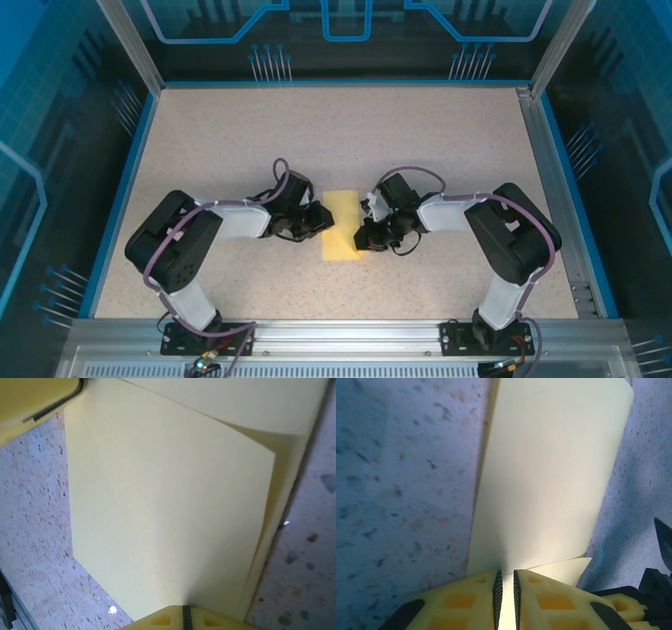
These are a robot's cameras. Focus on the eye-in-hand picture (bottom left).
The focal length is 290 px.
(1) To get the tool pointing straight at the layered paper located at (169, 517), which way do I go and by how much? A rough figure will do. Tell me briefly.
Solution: About 1 cm to the left and 3 cm up.
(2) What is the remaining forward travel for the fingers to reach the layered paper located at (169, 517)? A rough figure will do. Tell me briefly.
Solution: Still 1 cm.
